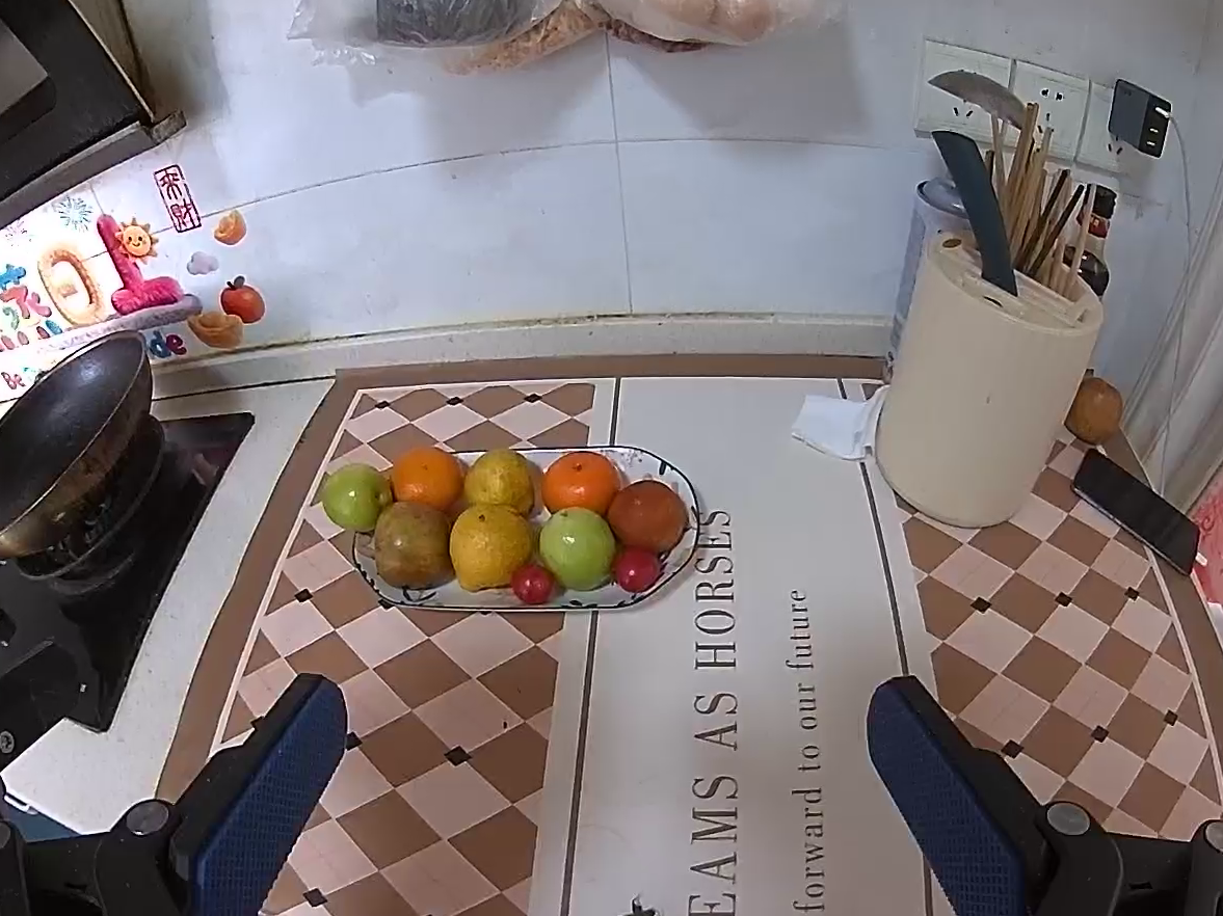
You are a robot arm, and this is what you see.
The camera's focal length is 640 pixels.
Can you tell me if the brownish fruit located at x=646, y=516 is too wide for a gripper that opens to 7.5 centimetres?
no

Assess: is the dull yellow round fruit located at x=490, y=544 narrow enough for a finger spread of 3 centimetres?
no

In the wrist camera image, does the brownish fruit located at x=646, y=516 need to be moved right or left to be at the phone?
right

